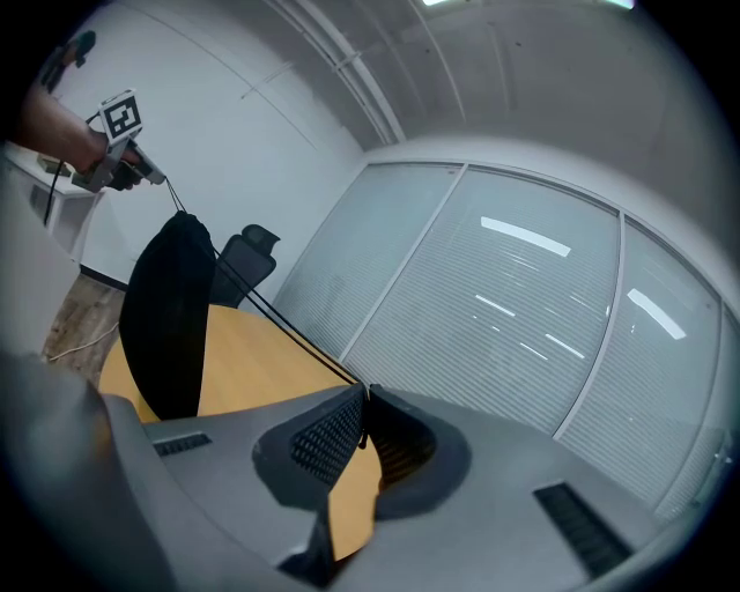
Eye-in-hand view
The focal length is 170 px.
**Out of the spot at (436, 174) and the spot at (279, 397), which is closer in?**
The spot at (279, 397)

**Can you tell me whether the spot at (525, 374) or the spot at (413, 182) is closer to the camera?**
The spot at (525, 374)

**Determine whether the spot at (486, 271) or the spot at (288, 295) is closer to the camera.**
The spot at (486, 271)

**Measure how far the spot at (300, 308) and the spot at (436, 174) are from each other. [centimeters] Roughly is fine. Don't use digits.**
One hundred forty-nine centimetres

**What distance is the spot at (300, 308) from the camera at, in centimeters? Roughly is fine. Don't use digits.**
One hundred thirty-six centimetres

**How much distance lies between the spot at (525, 374) and the spot at (486, 271), point to point, in centimeters? Roughly is fine. Don't use digits.**
Forty-eight centimetres

